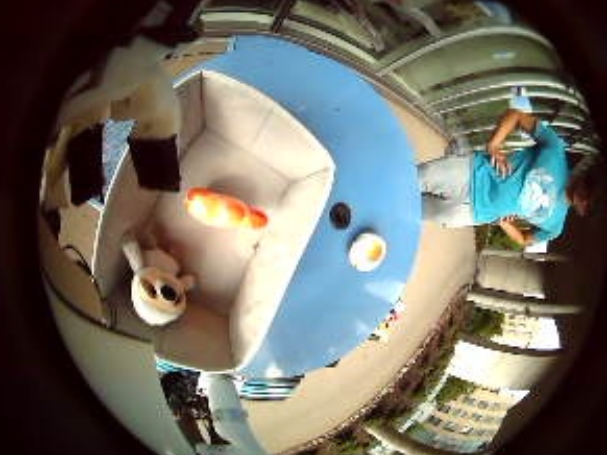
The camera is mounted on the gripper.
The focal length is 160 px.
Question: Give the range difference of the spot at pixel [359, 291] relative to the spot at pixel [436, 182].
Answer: -10.6 cm

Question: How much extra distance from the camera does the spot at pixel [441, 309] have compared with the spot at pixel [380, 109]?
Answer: 271.7 cm

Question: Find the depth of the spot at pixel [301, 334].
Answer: 39.3 cm

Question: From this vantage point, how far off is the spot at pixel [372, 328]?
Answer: 54.0 cm

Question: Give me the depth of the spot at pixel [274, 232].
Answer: 27.8 cm

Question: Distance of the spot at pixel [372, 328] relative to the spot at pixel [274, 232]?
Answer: 58.1 cm

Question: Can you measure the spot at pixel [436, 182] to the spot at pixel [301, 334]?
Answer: 85.8 cm

